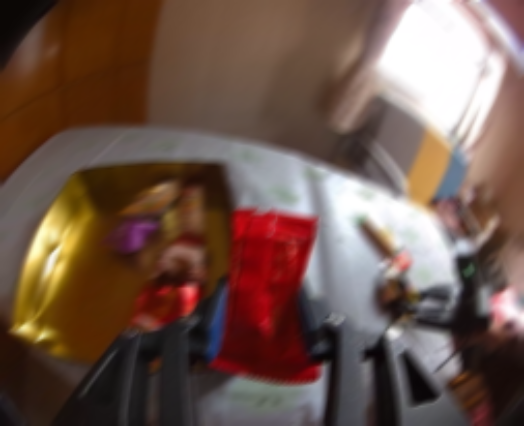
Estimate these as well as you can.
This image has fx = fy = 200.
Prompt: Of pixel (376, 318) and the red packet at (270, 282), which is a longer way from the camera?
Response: Pixel (376, 318)

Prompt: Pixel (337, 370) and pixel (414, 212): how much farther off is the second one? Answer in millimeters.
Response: 473mm

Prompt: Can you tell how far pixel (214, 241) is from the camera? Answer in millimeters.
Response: 259mm

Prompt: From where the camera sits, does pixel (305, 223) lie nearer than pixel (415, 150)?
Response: Yes

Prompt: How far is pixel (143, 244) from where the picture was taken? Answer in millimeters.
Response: 230mm

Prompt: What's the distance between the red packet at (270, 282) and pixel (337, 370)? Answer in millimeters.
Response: 59mm

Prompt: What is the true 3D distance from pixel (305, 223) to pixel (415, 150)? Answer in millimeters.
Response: 1381mm

